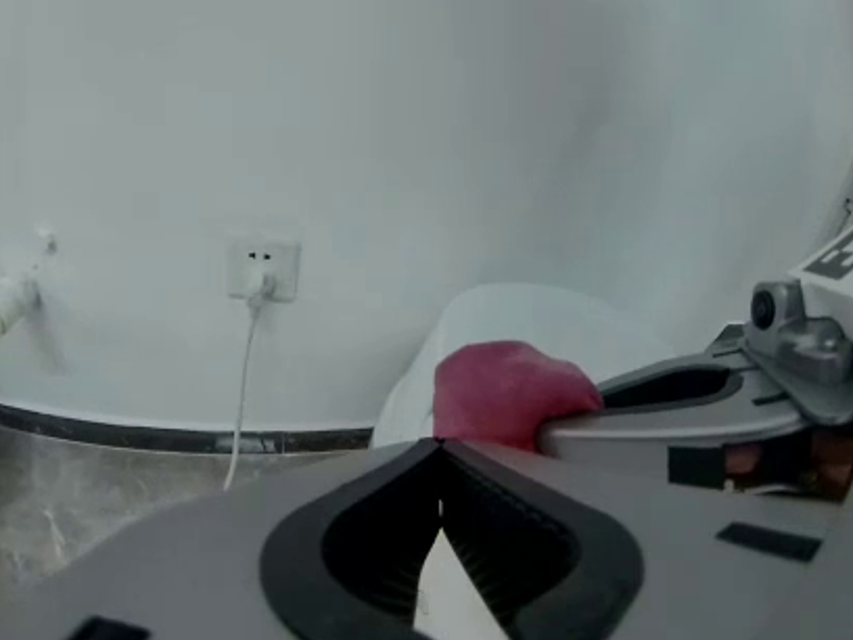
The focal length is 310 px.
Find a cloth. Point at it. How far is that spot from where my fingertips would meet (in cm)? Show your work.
Where the fingertips would meet: at (454, 435), depth ≈ 11.0 cm
Cloth: at (496, 392), depth ≈ 13.3 cm
Ahead = object depth - fingertip depth = 13.3 - 11.0 = 2.3 cm
Right of the fingertips ≈ 2.0 cm
Down from the fingertips ≈ -0.9 cm
Distance = √(ahead² + right² + down²) = √(2.3² + 2.0² + (-0.9)²) = 3.2 cm
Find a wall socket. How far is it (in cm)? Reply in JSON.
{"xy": [249, 254], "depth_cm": 32.6}
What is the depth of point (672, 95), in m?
0.365
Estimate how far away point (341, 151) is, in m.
0.303
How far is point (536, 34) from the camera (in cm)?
28.2
